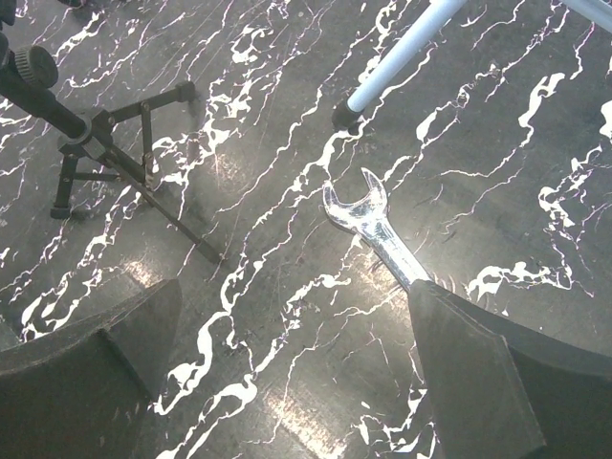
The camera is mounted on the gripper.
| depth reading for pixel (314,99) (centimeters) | 35.1 |
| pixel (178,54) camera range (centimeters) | 40.0 |
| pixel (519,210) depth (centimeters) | 28.7 |
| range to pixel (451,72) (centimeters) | 33.1 |
